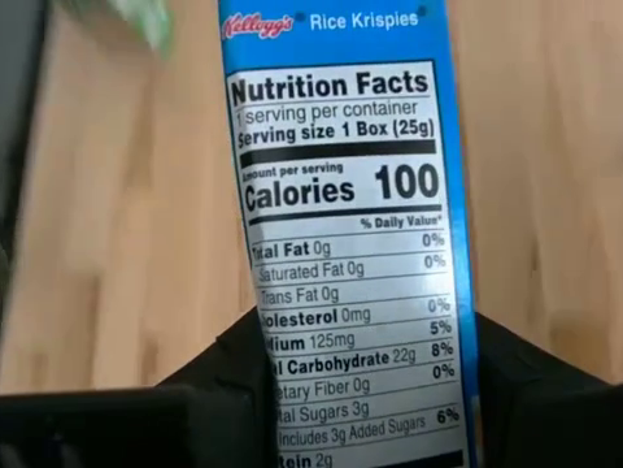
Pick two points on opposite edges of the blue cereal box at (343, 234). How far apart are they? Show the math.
Physical span ~ 3.7 cm
Endpoints: (246, 243), (467, 223)
Span in pixels = sqrt((467 - 246)**2 + (243 - 223)**2) = 222 px
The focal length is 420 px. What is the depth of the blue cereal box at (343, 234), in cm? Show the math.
Distance from the camera = focal length * physical span / span in pixels = 420 * 3.7 / 222 = 7.0 cm
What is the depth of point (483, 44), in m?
0.344
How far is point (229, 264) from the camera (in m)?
0.343
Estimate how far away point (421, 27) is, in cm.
7.0
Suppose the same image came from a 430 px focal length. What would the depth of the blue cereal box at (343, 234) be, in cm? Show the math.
Distance from the camera = focal length * physical span / span in pixels = 430 * 3.7 / 222 = 7.2 cm
